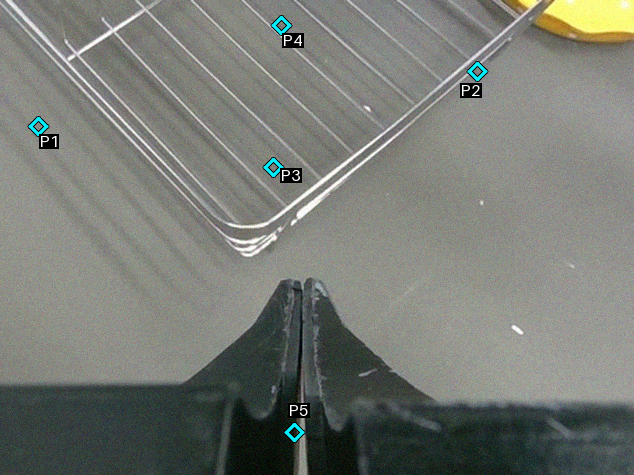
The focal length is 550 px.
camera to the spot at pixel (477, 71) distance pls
~42.0 centimeters.
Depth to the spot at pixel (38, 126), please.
~37.8 centimeters.
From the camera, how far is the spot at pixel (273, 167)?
~38.0 centimeters.
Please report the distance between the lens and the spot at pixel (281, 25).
~42.1 centimeters.
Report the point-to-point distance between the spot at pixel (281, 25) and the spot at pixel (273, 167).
~12.4 centimeters.
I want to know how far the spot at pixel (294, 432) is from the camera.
~7.6 centimeters.
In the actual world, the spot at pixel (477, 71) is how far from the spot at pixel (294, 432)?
~39.8 centimeters.
